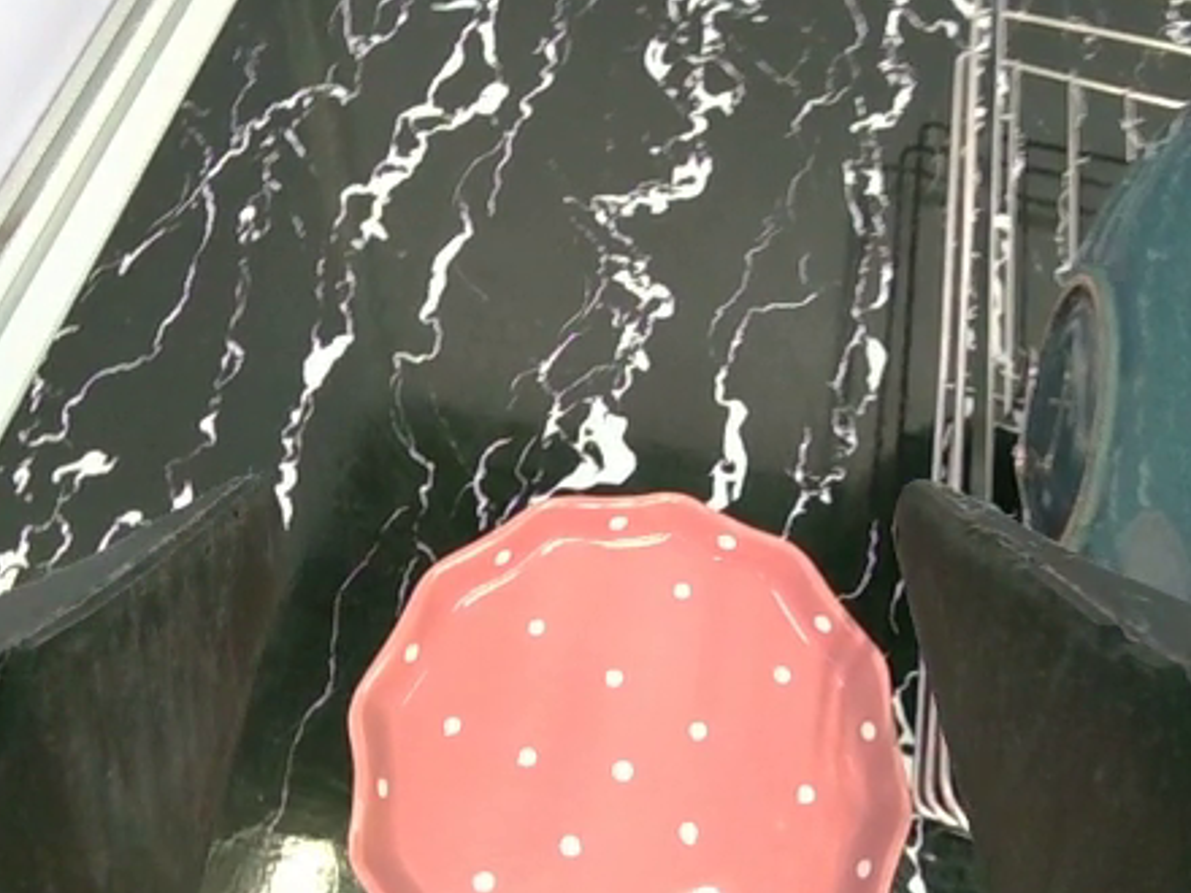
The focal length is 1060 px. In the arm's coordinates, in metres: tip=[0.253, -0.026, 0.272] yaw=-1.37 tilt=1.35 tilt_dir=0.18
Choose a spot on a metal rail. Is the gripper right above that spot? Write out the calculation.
Metal rail: at (93, 179)
Going straight down, the gripper lands at: (540, 763)
Offset right in the picture ≈ -0.218 m
Offset up in the picture ≈ 0.256 m
Picture right, in the arm's axes = (cos(yaw), sin(yaw)) = (cos(-1.37), sin(-1.37)) = (0.199, -0.980)
Picture up, in the arm's axes = (-sin(yaw), cos(yaw)) = (0.980, 0.199)
Move = offset right × picture right + offset up × picture up = -0.218 × (0.199, -0.980) + 0.256 × (0.980, 0.199) = (0.207, 0.265) m
New position = tip + move = (0.253, -0.026) + (0.207, 0.265) = (0.460, 0.239) m
Distance to move = √(0.207² + 0.265²) = 0.336 m
Lined up (within 0.02 m)? 0.336 ≥ 0.02, so no
